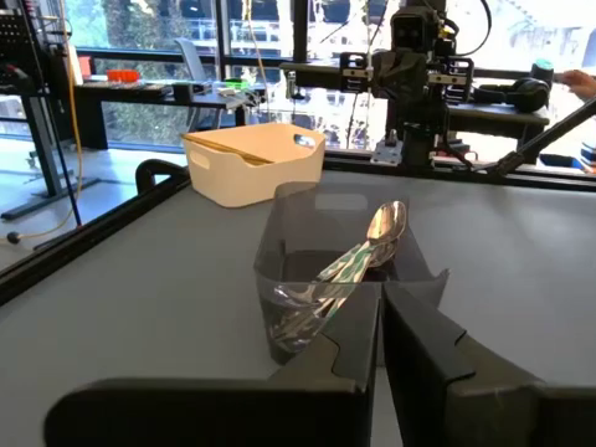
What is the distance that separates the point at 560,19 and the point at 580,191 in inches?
112.93

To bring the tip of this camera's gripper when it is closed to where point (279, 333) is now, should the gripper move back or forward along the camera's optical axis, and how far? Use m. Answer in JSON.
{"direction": "forward", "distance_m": 0.183}

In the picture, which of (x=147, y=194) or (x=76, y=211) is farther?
(x=76, y=211)

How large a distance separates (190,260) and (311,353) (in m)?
0.40

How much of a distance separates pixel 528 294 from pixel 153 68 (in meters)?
3.71

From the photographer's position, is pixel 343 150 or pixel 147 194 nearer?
pixel 147 194

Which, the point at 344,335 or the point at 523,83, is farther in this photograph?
the point at 523,83

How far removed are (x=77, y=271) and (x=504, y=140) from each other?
39.46 inches

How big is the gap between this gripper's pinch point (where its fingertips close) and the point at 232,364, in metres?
0.23

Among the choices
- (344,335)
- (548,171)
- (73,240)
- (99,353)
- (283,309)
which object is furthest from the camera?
(548,171)

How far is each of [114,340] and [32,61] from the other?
90.12 inches

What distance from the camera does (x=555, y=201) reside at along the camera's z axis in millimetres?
596

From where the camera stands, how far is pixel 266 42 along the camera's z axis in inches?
132.53

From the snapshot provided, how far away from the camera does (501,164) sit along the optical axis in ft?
2.19

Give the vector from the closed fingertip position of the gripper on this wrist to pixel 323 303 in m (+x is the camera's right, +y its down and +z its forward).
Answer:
(-0.004, 0.034, 0.162)

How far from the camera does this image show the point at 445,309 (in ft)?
1.19

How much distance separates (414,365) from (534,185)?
70.8cm

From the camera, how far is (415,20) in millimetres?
504

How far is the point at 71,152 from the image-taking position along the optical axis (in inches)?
137.45

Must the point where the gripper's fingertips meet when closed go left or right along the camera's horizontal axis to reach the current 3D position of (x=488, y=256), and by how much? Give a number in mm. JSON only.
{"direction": "right", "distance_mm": 203}

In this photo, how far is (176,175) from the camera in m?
0.65

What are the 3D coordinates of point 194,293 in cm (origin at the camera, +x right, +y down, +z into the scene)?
(-9.8, 6.7, 39.5)

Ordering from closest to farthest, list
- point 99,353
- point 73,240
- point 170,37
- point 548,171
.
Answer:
1. point 99,353
2. point 73,240
3. point 548,171
4. point 170,37

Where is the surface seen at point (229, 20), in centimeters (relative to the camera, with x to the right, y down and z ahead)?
(-55.4, -166.2, 336.4)

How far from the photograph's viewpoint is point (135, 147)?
3831 millimetres

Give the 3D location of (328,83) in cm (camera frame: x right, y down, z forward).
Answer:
(9.2, -41.1, 118.5)

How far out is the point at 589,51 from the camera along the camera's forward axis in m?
2.75
